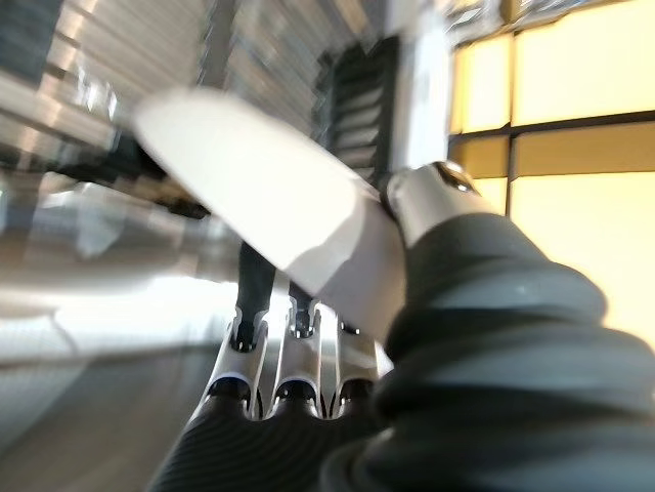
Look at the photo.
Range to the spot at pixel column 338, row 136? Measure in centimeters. 29.6 cm
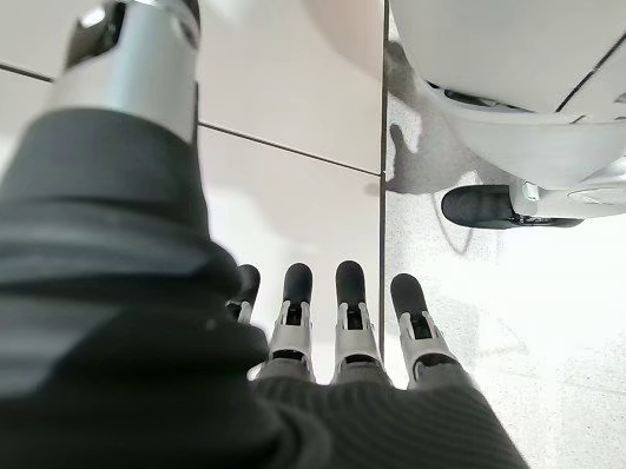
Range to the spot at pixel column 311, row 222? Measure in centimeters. 41.2 cm
